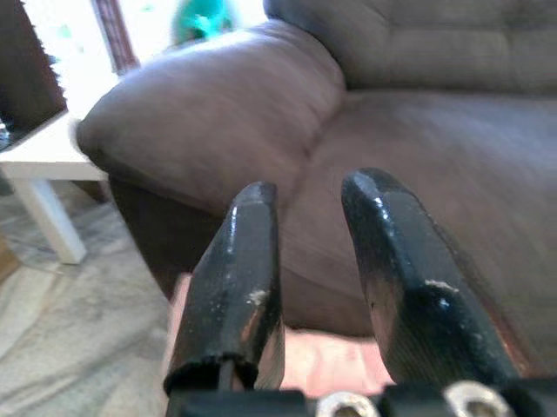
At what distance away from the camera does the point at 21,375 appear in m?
0.754

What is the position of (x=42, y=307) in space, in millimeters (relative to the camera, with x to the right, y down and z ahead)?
(-596, 275, 886)

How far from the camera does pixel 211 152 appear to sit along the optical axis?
1.205 ft

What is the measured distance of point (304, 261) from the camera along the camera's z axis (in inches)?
16.66

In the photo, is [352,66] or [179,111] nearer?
[179,111]

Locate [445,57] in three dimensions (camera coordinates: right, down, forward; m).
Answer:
(0.361, -0.306, 0.752)

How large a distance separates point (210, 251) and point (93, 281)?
1.027 meters

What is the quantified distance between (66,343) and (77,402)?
0.154 metres

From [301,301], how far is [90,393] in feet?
1.852

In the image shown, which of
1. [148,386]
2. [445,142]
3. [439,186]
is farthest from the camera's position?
[148,386]

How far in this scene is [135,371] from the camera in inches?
29.52

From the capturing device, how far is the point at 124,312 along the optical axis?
2.836 feet

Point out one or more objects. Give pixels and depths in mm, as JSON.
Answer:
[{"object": "pillow", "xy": [331, 360], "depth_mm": 416}]

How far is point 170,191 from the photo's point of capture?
0.394 metres

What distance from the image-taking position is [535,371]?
0.060 metres

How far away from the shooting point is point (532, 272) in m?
0.369

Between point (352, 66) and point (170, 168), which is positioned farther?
point (352, 66)

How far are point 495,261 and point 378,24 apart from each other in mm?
582
